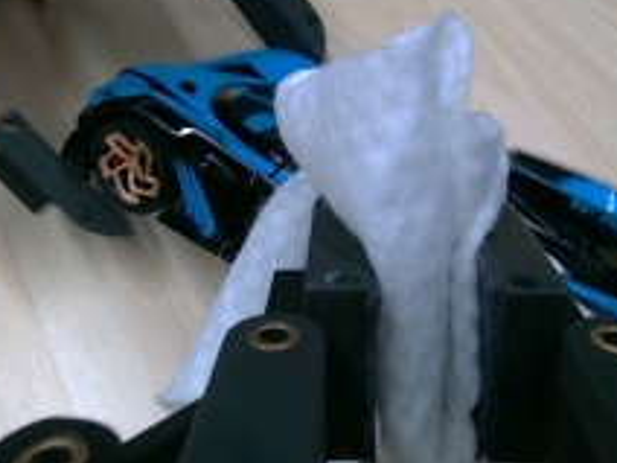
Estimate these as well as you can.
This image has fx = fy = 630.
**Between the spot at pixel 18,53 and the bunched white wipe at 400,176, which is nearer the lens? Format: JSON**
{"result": "bunched white wipe at 400,176"}

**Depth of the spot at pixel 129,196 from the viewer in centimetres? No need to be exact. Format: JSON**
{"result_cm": 16}

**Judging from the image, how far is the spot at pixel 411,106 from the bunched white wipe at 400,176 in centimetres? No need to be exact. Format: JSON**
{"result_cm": 1}

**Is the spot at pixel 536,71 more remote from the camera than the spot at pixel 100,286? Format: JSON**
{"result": true}

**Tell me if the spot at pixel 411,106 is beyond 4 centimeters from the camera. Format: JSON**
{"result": true}

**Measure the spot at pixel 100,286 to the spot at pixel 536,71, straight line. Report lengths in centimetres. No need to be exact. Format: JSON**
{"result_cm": 15}

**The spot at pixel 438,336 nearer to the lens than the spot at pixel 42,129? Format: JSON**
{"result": true}

